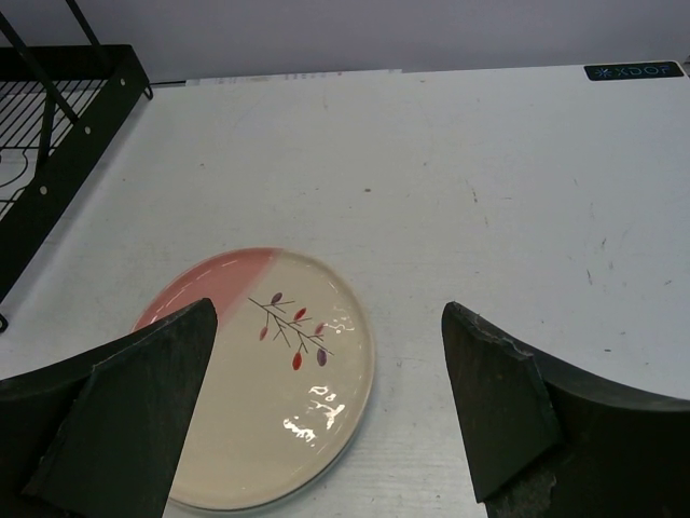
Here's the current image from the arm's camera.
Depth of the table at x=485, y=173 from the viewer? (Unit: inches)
Roughly 18.0 in.
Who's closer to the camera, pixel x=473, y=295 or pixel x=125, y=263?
Pretty sure it's pixel x=473, y=295.
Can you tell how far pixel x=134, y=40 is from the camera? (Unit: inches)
About 23.7 in.
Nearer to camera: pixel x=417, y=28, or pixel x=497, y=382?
Pixel x=497, y=382 is in front.
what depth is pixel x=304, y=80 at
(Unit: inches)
I'd say 23.3 in.
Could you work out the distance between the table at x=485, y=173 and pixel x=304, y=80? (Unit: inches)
They're about 11.6 in apart.
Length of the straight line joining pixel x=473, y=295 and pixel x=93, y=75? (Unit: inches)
Around 23.4 in, point to point.
